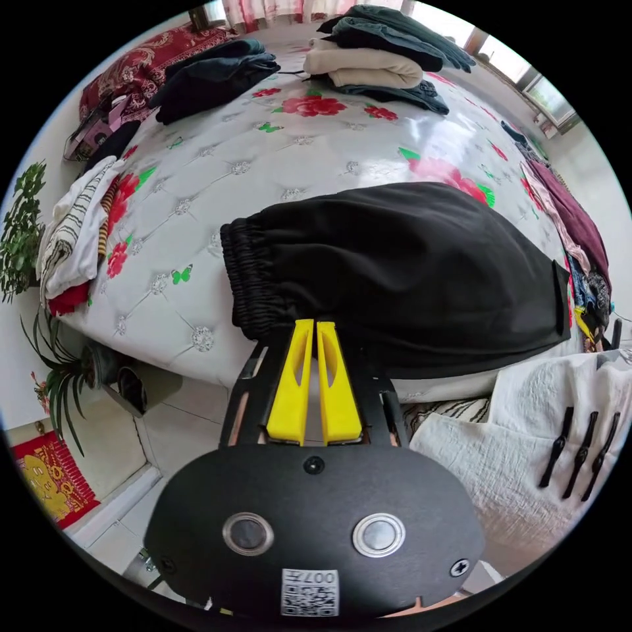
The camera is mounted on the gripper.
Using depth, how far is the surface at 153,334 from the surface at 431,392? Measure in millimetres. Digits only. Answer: 430
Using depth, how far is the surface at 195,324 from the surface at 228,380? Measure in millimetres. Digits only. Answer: 89
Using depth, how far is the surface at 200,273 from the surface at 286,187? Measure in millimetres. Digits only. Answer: 183
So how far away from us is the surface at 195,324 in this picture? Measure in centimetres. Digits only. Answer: 22.4
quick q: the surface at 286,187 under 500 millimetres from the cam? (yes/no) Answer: Yes
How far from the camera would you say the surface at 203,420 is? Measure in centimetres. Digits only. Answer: 99.6
